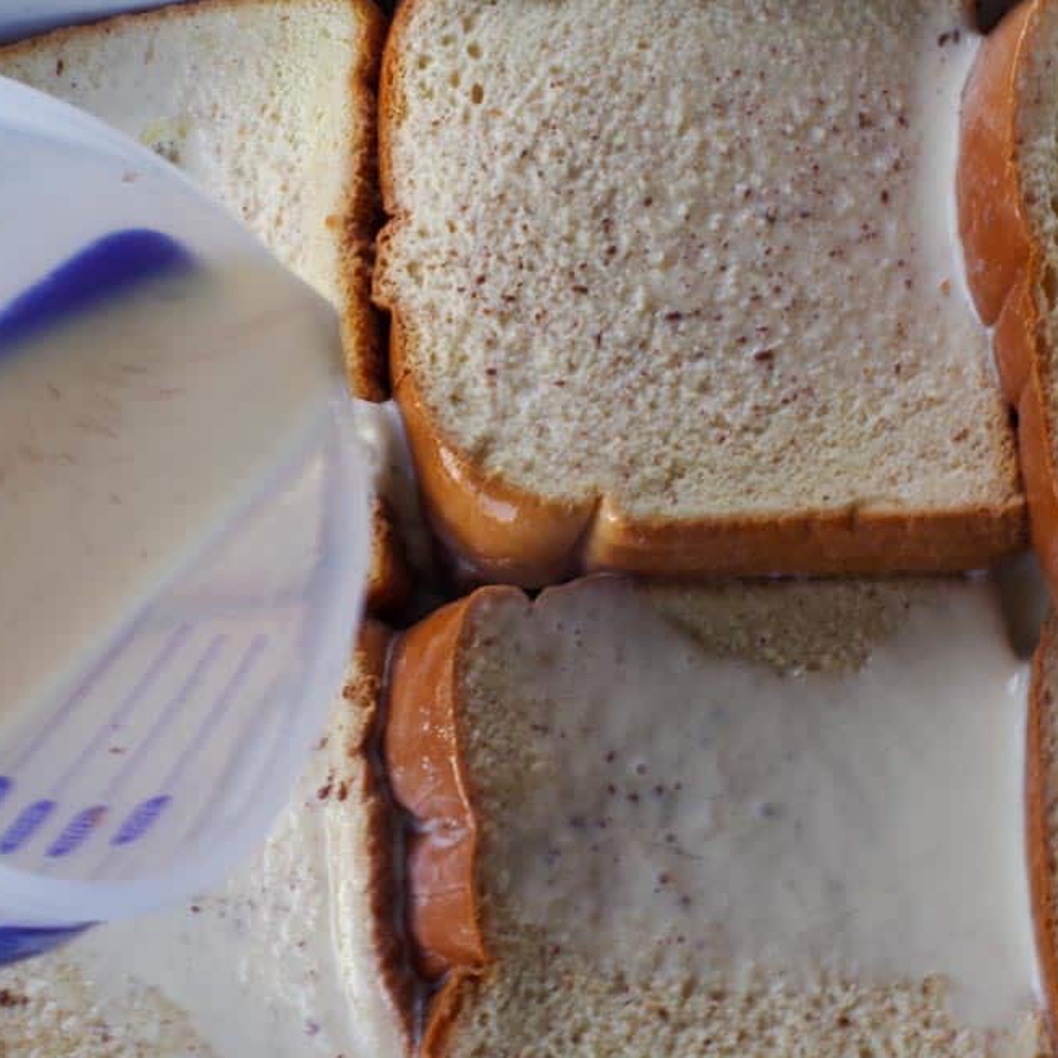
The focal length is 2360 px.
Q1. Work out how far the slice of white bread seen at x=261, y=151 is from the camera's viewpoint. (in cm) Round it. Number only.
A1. 41

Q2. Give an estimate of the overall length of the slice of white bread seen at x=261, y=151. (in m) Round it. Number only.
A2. 0.11

